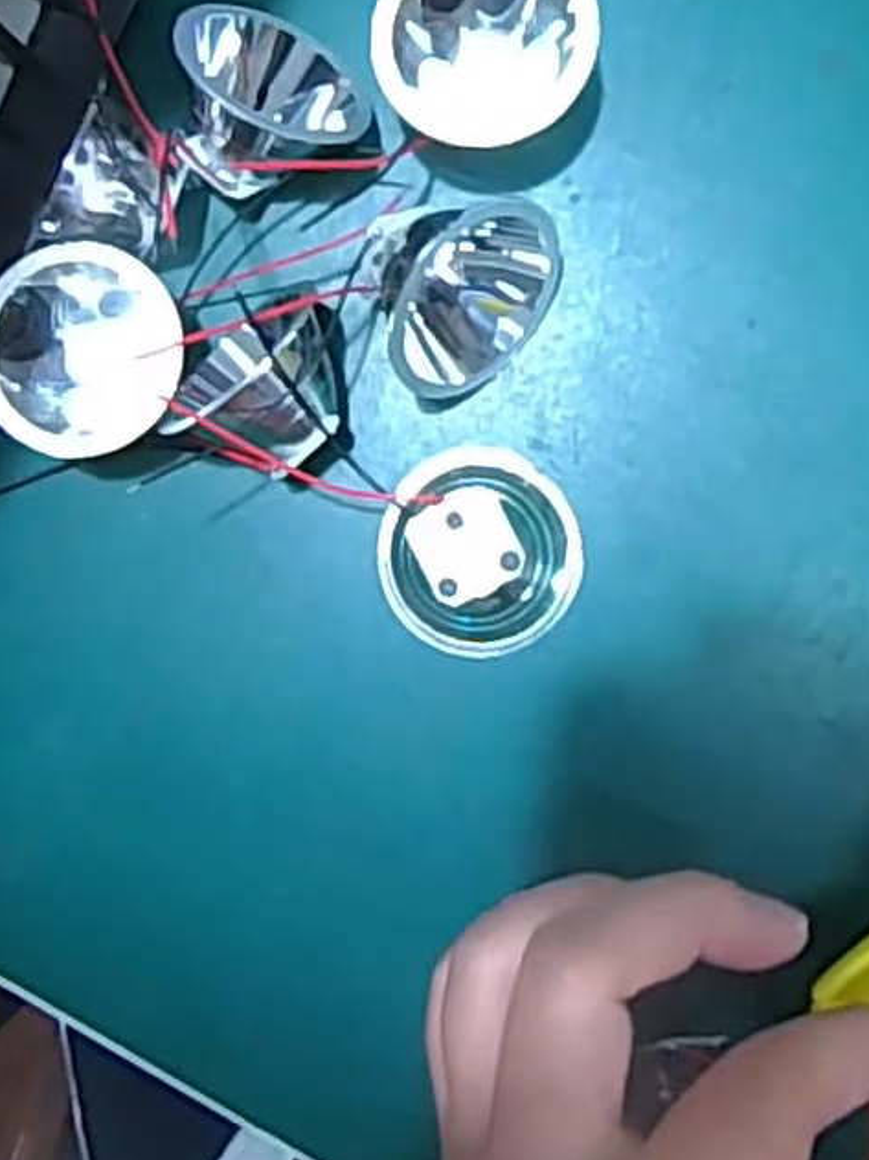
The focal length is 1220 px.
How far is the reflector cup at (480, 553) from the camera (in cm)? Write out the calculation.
Endpoints: (479, 446), (479, 660)
Real span: about 4.5 cm
Span in the image = 660 - 446 = 214 px
Depth = focal length * real span / span in the image = 1220 * 4.5 / 214 = 25.7 cm
